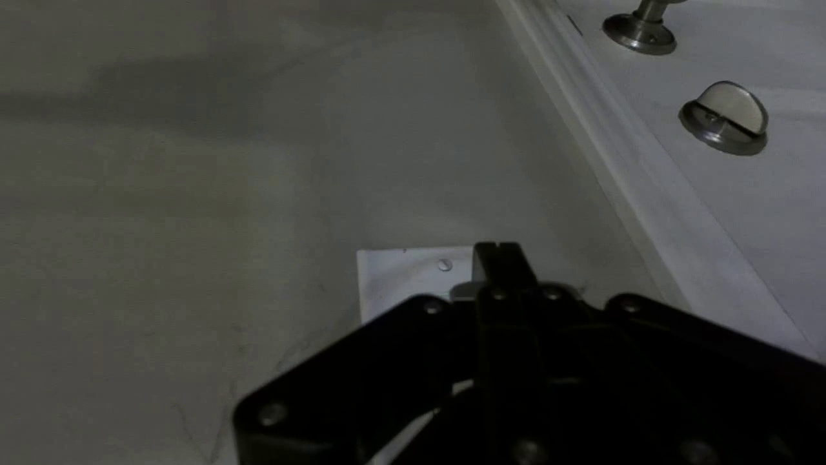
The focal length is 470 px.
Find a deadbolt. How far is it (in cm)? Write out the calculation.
Location: (726, 119)
Edge pixels: (700, 96), (764, 147)
Size in the image = sqrt((764 - 700)^2 + (147 - 96)^2) = 82 px
Physical size: about 5.8 cm
Distance = focal length * physical size / size in the image = 470 * 5.8 / 82 = 33.2 cm
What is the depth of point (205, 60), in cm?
32.1
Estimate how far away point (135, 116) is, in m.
0.274
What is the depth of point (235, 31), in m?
0.349
